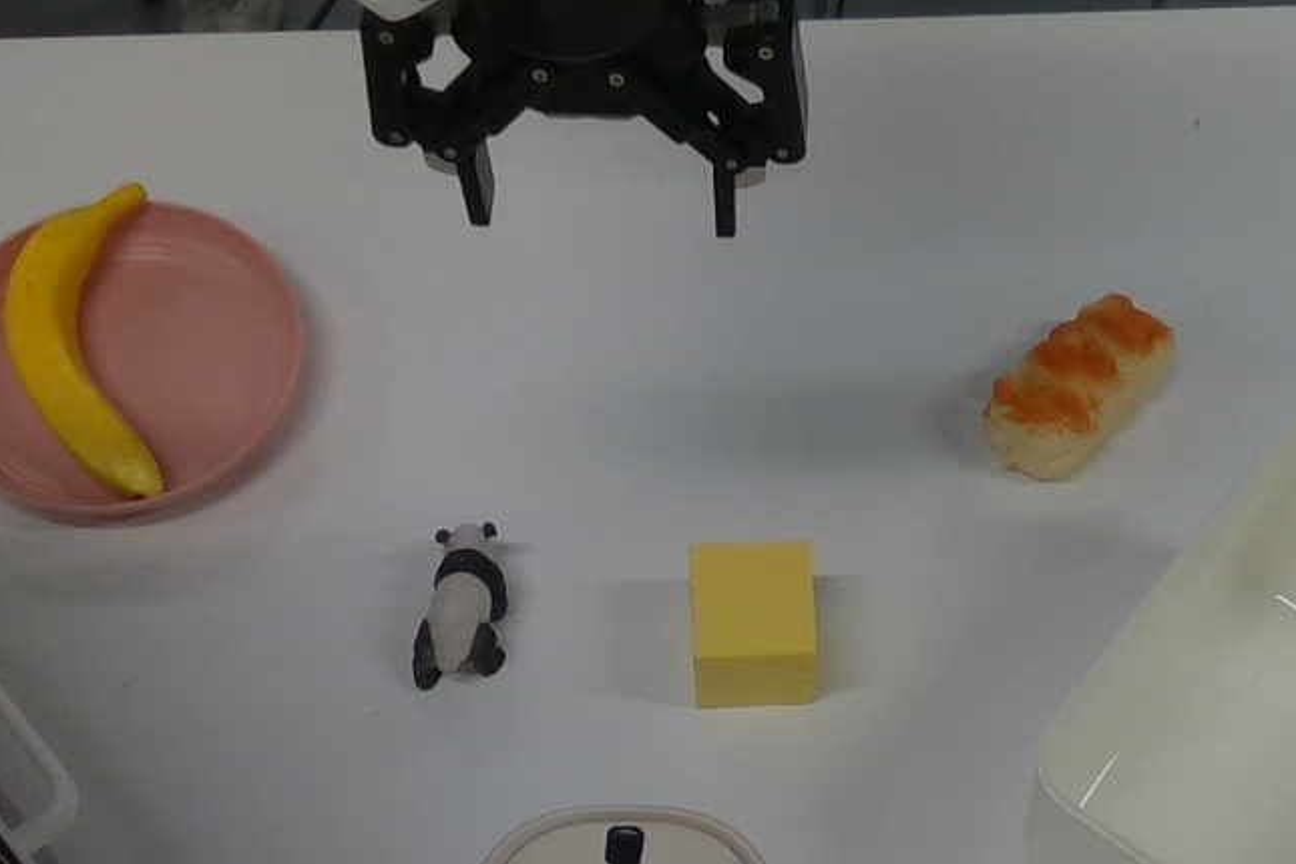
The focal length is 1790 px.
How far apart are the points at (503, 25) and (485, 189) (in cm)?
12.2
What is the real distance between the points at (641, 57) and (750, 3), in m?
0.040
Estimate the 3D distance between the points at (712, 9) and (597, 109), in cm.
5.4
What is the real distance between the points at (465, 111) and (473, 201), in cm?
5.1
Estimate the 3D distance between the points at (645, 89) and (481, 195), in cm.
9.8
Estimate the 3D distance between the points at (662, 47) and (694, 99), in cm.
3.2
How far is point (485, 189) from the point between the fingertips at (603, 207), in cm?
4.5
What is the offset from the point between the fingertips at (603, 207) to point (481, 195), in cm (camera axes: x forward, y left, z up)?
-1.5, 4.4, 0.0
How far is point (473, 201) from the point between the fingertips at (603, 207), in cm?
4.9
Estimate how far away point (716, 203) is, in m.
0.659
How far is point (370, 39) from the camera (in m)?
0.593
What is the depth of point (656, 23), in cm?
56.5
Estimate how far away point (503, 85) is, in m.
0.600
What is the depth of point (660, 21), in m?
0.567
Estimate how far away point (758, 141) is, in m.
0.634
